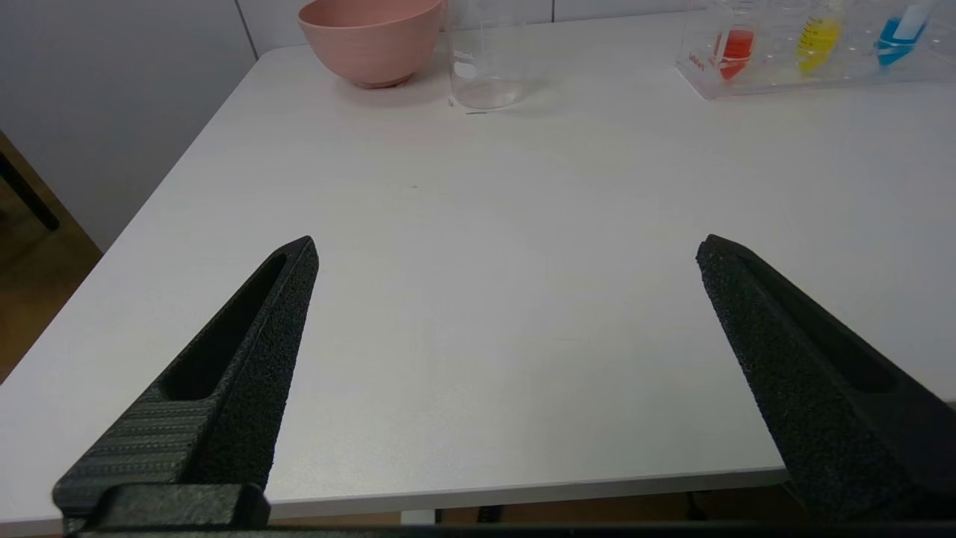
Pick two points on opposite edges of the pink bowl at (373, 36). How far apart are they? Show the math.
True size ≈ 12.5 cm
Opposite edges: (309, 44), (435, 44)
Apparent size = 435 - 309 = 126 px
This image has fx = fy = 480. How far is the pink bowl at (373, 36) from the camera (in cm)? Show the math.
Distance from the camera = focal length × true size / apparent size = 480 × 12.5 / 126 = 47.6 cm
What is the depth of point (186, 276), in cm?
32.4
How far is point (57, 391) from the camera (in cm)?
26.5
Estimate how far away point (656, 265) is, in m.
0.294
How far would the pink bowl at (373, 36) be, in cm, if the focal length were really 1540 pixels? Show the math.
Distance from the camera = focal length × true size / apparent size = 1540 × 12.5 / 126 = 152.8 cm
